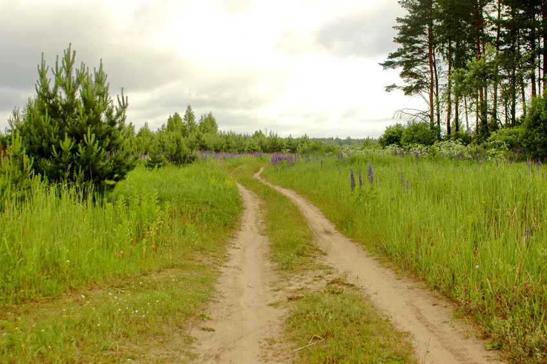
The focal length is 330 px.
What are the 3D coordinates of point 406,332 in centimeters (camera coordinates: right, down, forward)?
(149, 168, 368)

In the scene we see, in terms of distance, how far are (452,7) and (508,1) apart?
3.62 m

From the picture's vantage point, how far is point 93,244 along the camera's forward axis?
5.41 meters

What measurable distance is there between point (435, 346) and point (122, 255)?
4.90 metres

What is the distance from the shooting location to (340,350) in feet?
10.8

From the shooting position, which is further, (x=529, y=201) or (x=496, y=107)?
(x=496, y=107)

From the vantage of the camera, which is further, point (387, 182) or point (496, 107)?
point (496, 107)

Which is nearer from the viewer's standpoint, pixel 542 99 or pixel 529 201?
pixel 529 201

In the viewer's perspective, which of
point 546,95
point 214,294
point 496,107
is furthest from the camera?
point 496,107

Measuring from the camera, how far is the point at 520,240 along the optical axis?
14.6 ft

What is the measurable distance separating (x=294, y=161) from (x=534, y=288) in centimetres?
1886

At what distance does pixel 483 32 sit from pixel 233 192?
23214mm

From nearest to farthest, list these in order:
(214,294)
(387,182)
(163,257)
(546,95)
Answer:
(214,294), (163,257), (387,182), (546,95)

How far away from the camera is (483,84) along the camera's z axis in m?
21.4

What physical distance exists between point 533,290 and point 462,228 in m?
1.87

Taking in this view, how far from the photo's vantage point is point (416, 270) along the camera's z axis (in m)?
5.42

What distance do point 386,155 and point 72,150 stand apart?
49.3 feet

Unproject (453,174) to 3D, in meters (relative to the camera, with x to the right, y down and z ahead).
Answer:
(4.80, -0.20, 8.76)

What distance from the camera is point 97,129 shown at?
7.93m

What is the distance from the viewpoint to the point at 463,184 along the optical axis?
7508 mm

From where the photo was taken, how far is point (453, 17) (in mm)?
26000

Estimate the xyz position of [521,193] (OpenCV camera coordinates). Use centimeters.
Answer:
(474, 22, 627)

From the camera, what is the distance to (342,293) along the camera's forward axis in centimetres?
477
